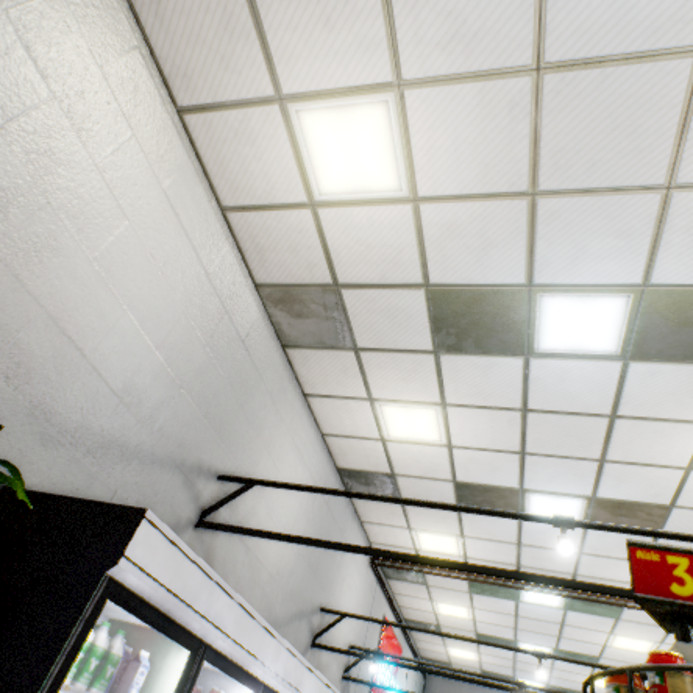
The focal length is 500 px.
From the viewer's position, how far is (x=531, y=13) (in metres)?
2.79

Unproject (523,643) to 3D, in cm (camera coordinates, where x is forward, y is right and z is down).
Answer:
(1167, 414, 687)

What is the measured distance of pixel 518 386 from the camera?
17.0 feet

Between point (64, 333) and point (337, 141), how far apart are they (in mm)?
2269

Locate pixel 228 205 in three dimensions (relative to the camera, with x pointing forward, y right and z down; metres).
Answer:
(4.42, -1.03, -1.26)

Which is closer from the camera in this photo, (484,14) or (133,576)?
(133,576)

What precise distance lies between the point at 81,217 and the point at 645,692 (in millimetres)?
3687

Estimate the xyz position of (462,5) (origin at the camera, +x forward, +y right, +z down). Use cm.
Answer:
(285, 69, -202)

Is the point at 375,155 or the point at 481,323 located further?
the point at 481,323

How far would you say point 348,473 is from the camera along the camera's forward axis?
25.0 feet

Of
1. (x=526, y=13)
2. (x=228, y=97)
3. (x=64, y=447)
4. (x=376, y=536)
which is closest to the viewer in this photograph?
(x=526, y=13)

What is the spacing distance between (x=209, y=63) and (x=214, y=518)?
12.3ft

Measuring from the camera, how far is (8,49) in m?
2.65

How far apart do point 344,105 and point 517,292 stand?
6.96 ft

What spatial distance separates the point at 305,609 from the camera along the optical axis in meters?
6.70

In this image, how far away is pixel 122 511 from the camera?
247cm

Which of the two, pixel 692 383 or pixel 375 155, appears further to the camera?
pixel 692 383

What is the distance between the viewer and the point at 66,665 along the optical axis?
6.83 ft

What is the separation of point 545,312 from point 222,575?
12.6 ft

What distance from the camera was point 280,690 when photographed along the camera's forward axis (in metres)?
3.96

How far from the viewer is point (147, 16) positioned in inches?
134

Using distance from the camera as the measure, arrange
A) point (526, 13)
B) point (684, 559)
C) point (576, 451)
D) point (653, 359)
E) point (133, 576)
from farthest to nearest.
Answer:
point (576, 451), point (653, 359), point (526, 13), point (133, 576), point (684, 559)

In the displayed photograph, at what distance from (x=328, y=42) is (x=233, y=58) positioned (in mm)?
715
